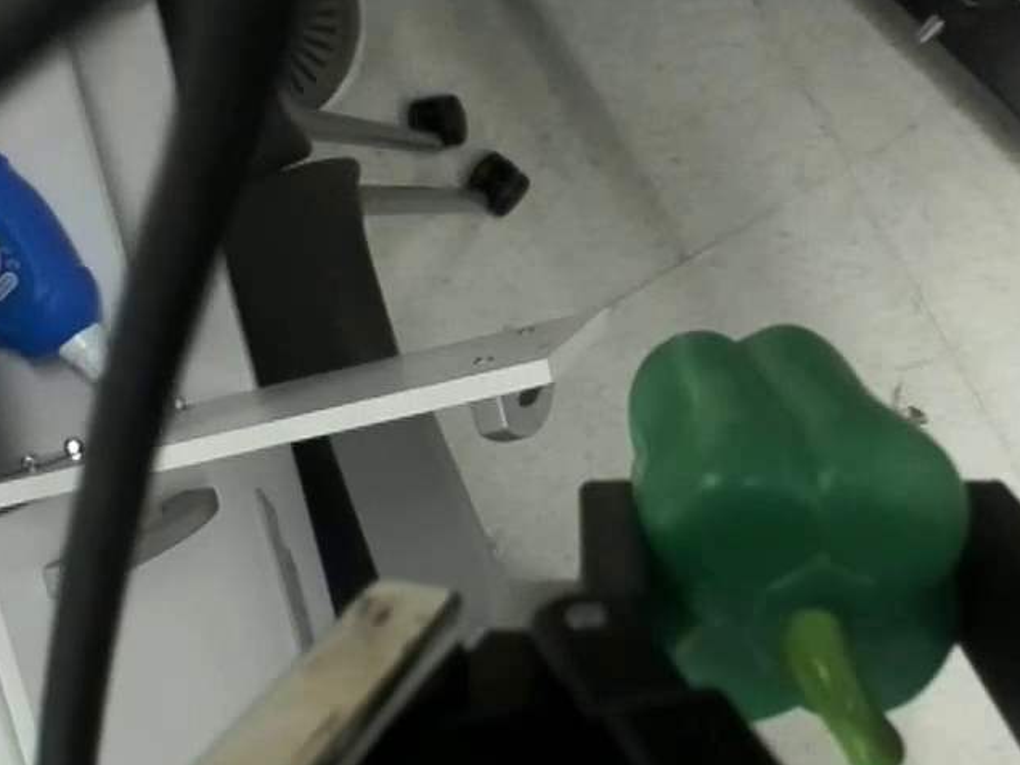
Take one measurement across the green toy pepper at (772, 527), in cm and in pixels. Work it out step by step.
Physical span: about 4.1 cm
Opposite edges: (645, 536), (969, 515)
Span in pixels = sqrt((969 - 645)^2 + (536 - 515)^2) = 325 px
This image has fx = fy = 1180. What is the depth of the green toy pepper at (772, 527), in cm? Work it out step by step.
Distance from the camera = focal length * physical span / span in pixels = 1180 * 4.1 / 325 = 14.9 cm
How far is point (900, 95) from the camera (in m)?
1.139
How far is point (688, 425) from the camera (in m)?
0.160
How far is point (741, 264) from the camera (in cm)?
118.9
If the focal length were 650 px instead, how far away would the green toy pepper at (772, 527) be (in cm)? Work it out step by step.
Distance from the camera = focal length * physical span / span in pixels = 650 * 4.1 / 325 = 8.2 cm
